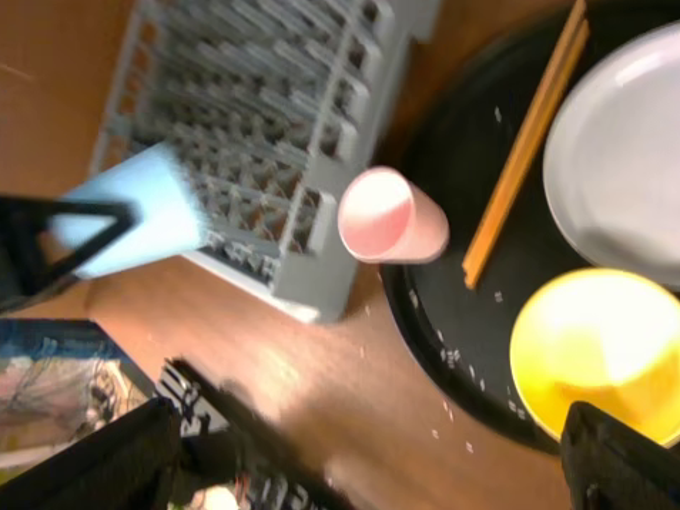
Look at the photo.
is pixel (163, 302) nearer to camera compared to pixel (569, 175)
Answer:
no
Compare the depth of pixel (421, 120) and pixel (234, 211); which is closer to the camera? Tell me briefly.
Answer:
Pixel (421, 120), I think.
camera to pixel (670, 225) distance pls
Tell me briefly.
Answer:
32.0 centimetres from the camera.
Estimate the extra distance from the camera to pixel (80, 32) compared with pixel (304, 338). Tell me briefly.
Answer:
Just about 25.5 centimetres.
In three-dimensional space, how far apart are pixel (80, 32) and pixel (234, 211)? Answer in a sentence.
Answer:
My estimate is 46.6 centimetres.
What is the true 3D distance from pixel (421, 120) to pixel (304, 338)? Tell me briefly.
Answer:
~27.5 centimetres
